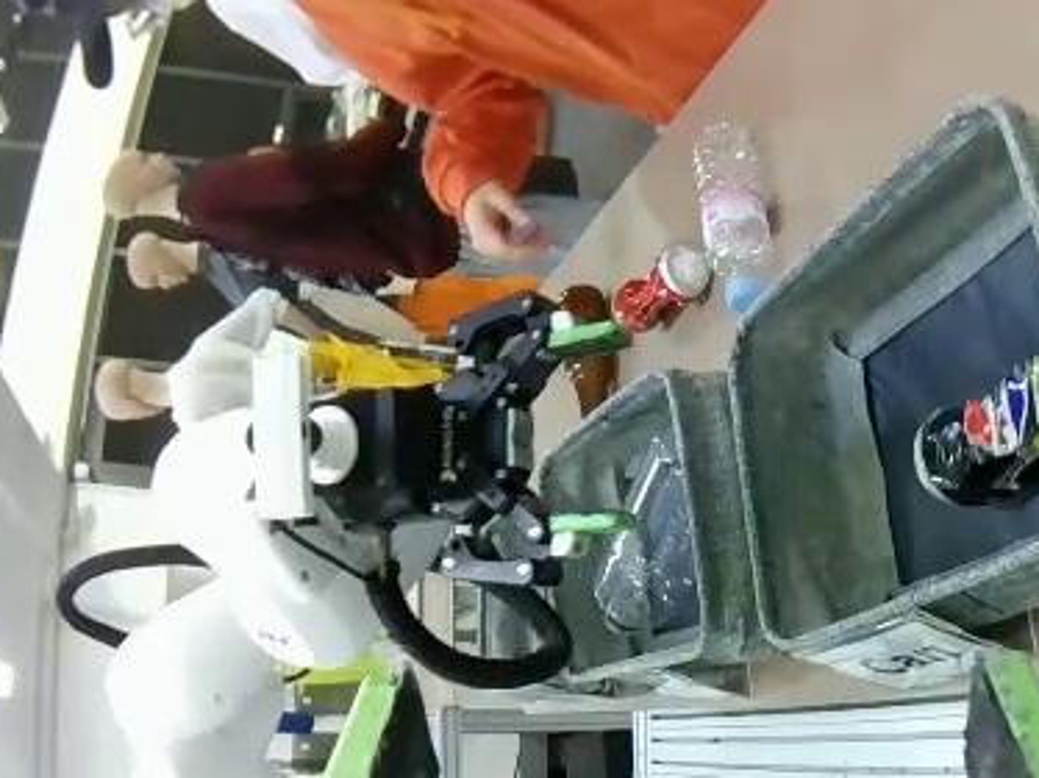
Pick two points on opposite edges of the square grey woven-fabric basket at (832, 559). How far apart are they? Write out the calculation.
True size ~ 23.8 cm
Opposite edges: (891, 175), (1002, 617)
Size in the image = sqrt((1002 - 891)**2 + (617 - 175)**2) = 456 px
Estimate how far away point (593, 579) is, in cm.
97.1
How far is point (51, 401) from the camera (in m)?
5.014
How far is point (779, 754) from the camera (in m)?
0.987
